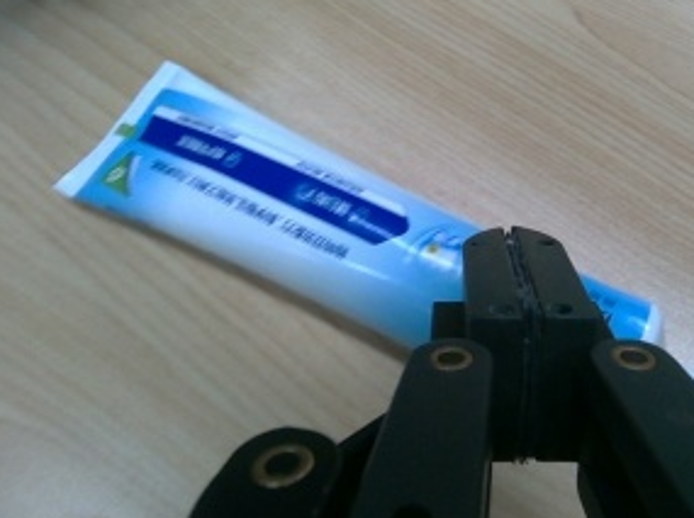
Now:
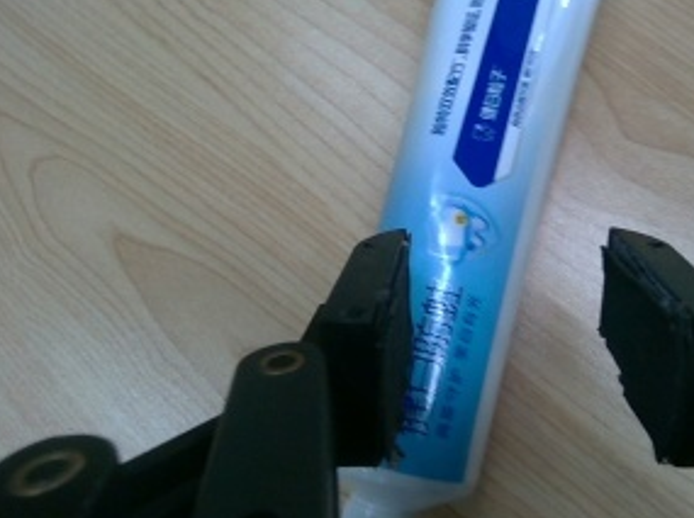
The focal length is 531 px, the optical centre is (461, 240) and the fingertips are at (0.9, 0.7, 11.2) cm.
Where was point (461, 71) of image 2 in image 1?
[293, 223]
